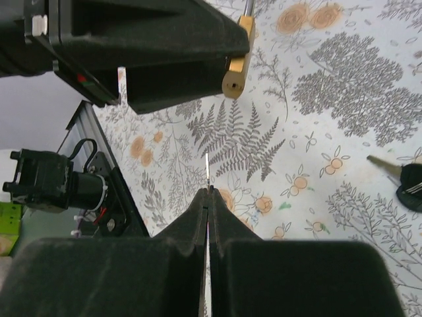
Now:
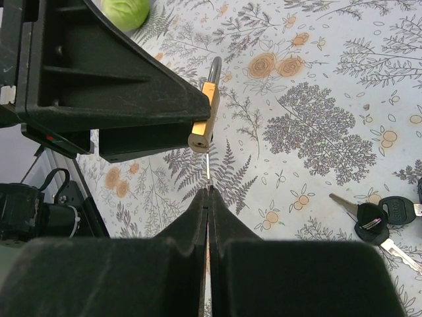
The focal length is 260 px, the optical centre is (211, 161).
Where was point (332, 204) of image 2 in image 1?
[370, 167]
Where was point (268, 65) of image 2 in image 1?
[300, 17]
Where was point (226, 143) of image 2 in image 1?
[251, 106]
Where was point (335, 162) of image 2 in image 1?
[376, 121]
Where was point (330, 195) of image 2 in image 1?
[368, 157]
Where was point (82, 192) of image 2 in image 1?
[110, 162]
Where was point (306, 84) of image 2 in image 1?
[343, 34]
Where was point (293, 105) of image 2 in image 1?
[328, 59]
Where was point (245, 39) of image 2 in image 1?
out of view
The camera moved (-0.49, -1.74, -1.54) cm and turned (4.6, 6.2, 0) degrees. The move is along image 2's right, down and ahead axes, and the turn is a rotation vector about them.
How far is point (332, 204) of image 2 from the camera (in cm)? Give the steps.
Same point in image 1: (370, 167)
Lens distortion: small
Without the rotation = (370, 167) rotated by (-4.6, -6.2, 0) degrees = (334, 187)
Parallax in y = 187 - 204 = -17 px
Pixels from centre = 187 - 161 = 26 px
Depth = (focal length · move down - pixels from centre · move ahead) / parallax = (260 · (-1.74) - 26 · (-1.54)) / (-17) = (-452.4 - (-40.04)) / (-17) = -412.36 / (-17) = 24.3 cm
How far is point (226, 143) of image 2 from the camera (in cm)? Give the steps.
Same point in image 1: (251, 106)
Lens distortion: small
Without the rotation = (251, 106) rotated by (-4.6, -6.2, 0) degrees = (222, 128)
Parallax in y = 128 - 143 = -15 px
Pixels from centre = 128 - 161 = -33 px
Depth = (focal length · move down - pixels from centre · move ahead) / parallax = (260 · (-1.74) - (-33) · (-1.54)) / (-15) = (-452.4 - 50.82) / (-15) = -503.22 / (-15) = 33.5 cm
